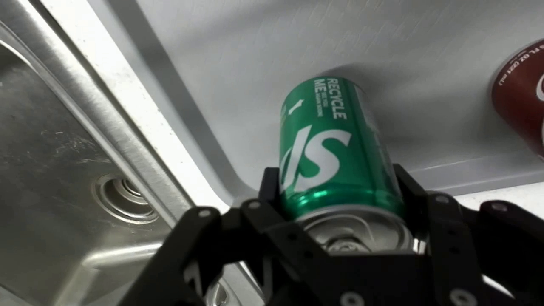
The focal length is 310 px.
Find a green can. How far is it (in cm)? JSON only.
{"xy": [338, 185], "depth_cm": 12.6}
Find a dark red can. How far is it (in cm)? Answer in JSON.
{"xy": [518, 83], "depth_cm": 17.2}
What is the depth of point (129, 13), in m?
0.190
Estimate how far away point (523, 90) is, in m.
0.167
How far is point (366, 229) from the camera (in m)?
0.128
